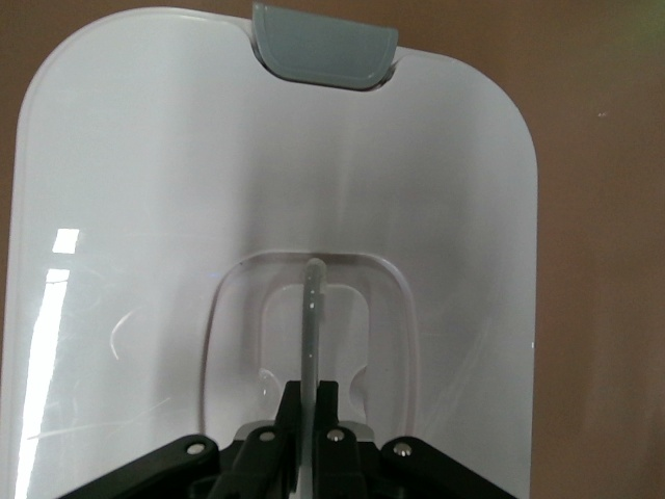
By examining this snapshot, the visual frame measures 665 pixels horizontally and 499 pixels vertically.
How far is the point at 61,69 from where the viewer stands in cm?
17.0

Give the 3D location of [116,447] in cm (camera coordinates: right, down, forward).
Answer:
(-9.7, 8.6, 17.7)

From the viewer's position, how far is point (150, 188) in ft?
0.619

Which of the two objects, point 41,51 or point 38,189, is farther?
point 41,51

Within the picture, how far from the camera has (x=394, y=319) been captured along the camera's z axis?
0.723ft

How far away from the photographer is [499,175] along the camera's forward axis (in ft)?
0.709

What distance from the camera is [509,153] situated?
0.215 metres

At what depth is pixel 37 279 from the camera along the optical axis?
17.0 centimetres

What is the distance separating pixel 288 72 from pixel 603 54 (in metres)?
0.383

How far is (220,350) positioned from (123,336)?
4.4 centimetres

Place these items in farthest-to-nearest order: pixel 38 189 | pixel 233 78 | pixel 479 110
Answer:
pixel 479 110 > pixel 233 78 > pixel 38 189

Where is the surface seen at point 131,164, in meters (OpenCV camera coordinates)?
(-0.095, -0.041, 0.185)

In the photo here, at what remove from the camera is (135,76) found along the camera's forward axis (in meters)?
0.180

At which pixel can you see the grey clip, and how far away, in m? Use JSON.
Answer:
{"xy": [324, 47], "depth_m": 0.194}

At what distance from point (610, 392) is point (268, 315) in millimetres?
401

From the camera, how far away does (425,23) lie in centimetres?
35.4

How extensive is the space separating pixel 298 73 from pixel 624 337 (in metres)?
0.430

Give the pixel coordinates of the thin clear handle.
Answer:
(313, 313)

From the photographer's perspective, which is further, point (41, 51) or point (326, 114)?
point (41, 51)
